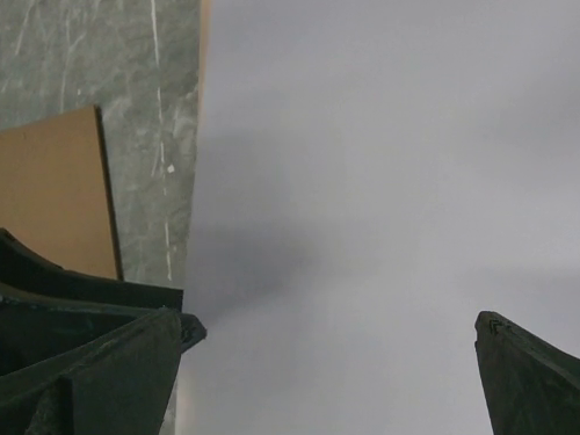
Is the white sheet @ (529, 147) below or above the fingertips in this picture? above
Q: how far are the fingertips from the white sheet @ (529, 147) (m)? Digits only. 0.159
